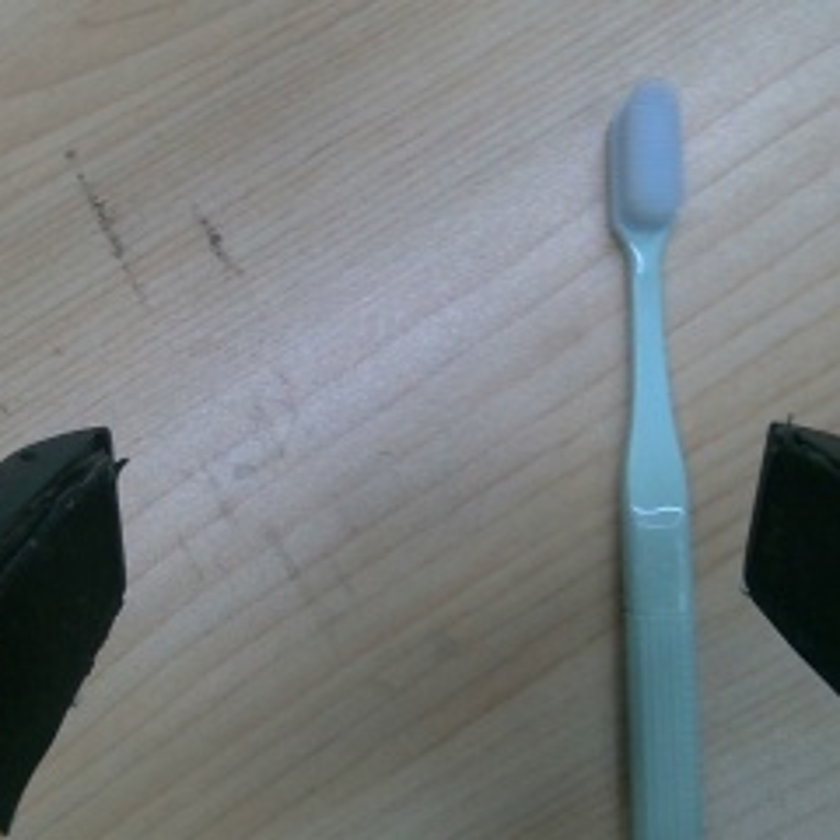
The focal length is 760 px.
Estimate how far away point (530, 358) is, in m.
0.16
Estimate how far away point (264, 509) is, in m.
0.17
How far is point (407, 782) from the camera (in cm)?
16.0
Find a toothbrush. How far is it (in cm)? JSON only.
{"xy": [656, 509], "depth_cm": 14.9}
